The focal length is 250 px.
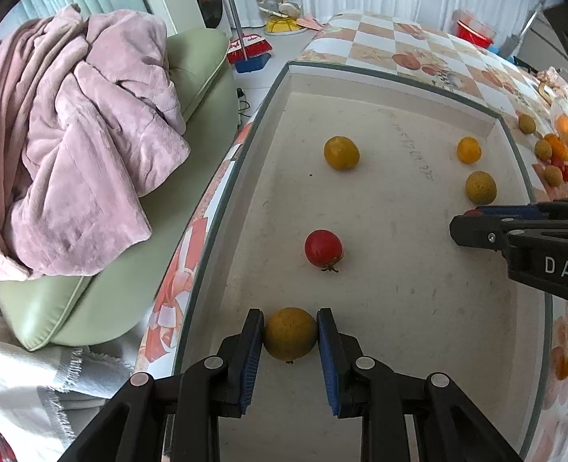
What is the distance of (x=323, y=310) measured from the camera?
0.114m

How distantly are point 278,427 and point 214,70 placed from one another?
747 millimetres

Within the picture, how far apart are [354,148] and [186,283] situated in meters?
0.141

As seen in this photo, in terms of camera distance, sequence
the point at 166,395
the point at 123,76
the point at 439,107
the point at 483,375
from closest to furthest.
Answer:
the point at 166,395, the point at 483,375, the point at 439,107, the point at 123,76

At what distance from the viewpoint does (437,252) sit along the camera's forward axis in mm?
134

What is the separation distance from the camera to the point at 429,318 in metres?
0.118

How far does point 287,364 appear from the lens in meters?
0.118

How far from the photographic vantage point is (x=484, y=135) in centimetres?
17.5

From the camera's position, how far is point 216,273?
126 millimetres

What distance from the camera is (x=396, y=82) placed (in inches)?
6.78

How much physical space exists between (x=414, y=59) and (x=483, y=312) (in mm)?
337

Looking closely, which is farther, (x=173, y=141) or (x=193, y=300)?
(x=173, y=141)

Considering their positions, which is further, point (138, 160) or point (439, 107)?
point (138, 160)

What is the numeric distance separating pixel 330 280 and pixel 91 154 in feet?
1.276

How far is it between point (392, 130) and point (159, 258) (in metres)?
0.616

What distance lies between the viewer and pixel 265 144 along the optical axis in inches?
6.71

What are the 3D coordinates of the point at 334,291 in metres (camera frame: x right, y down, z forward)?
(0.028, 0.033, 0.131)

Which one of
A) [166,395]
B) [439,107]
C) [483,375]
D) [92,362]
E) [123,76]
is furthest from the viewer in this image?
[92,362]

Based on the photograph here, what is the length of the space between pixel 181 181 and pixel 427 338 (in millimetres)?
641

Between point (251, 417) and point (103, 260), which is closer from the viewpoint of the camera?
point (251, 417)

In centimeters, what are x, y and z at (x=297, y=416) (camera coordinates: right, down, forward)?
(0.7, 9.8, 10.4)

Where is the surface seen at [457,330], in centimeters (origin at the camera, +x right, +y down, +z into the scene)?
(10.4, 5.7, 11.2)

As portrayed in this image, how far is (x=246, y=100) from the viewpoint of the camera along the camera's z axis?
1.150m
